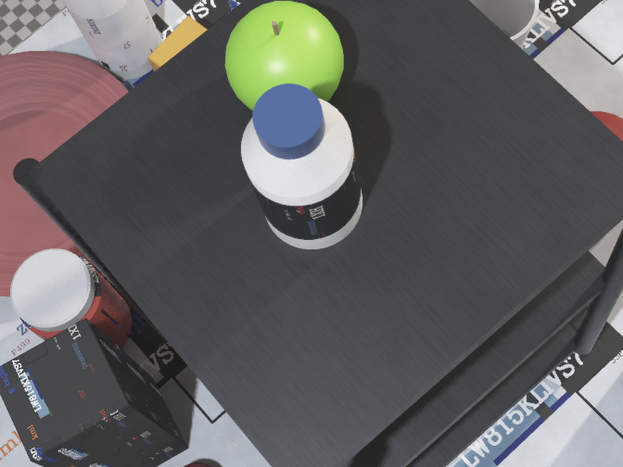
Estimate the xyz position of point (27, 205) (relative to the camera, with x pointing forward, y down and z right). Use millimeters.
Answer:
(972, -24, -244)

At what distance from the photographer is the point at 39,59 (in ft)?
3.273

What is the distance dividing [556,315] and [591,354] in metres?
0.186

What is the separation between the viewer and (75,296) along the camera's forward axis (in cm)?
82.1

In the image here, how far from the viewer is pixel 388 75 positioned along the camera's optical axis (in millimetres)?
597

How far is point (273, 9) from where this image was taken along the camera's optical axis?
0.557 meters

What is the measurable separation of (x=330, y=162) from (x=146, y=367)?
46.5 centimetres

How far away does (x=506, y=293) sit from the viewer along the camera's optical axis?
1.806 ft

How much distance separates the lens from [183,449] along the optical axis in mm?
885

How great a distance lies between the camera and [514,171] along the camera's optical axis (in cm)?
57.1

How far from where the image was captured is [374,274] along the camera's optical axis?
56.1 centimetres

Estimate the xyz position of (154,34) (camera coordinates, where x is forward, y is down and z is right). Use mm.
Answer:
(985, -173, -137)

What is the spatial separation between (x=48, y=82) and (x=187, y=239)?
0.474m

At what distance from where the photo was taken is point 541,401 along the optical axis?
873 mm

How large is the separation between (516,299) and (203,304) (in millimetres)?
155

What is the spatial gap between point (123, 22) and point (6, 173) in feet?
0.573

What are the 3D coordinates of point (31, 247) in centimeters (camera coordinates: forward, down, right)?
(95.8, 1.2, -23.8)

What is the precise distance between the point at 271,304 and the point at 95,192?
11.3 cm
